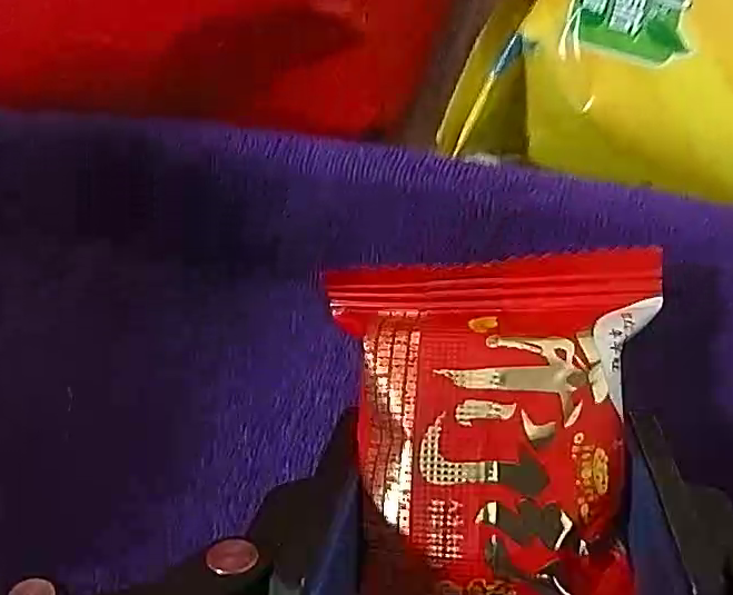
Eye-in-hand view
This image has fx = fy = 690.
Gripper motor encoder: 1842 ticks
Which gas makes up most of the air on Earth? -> Nitrogen
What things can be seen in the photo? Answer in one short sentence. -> There is a small red packet between dark gripper jaws, a purple cloth, a yellow package and another red item.
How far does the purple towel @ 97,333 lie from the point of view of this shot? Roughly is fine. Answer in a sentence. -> That's 164 mm.
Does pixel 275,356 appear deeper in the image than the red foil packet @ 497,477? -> yes
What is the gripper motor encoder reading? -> 1842 ticks
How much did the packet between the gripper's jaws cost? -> Can't tell from the photo.
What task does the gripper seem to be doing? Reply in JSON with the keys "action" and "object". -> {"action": "gripping or picking up", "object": "small red packet"}
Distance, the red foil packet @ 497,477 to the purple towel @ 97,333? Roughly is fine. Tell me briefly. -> Approximately 113 mm.
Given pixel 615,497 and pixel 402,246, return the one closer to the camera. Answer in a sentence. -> Pixel 615,497 is closer.
